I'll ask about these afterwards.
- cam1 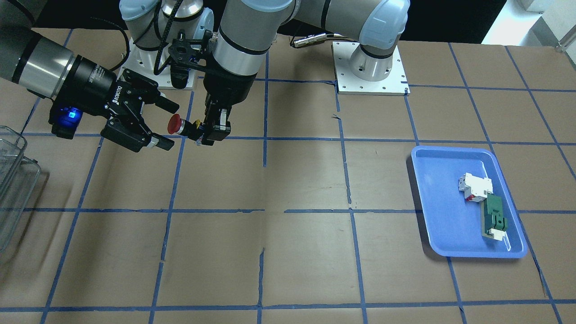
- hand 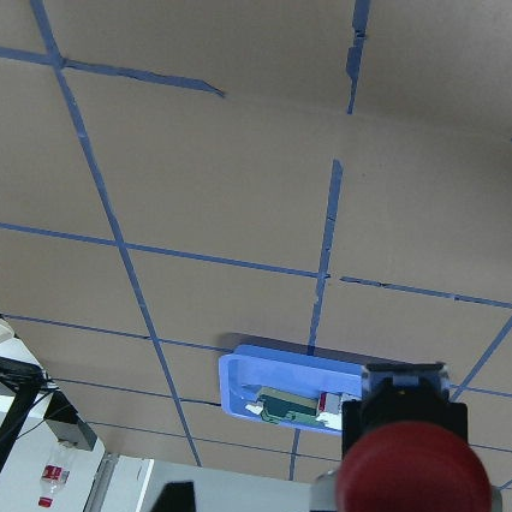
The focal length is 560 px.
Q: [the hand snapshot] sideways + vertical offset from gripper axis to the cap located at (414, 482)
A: Right 11 mm, then up 13 mm
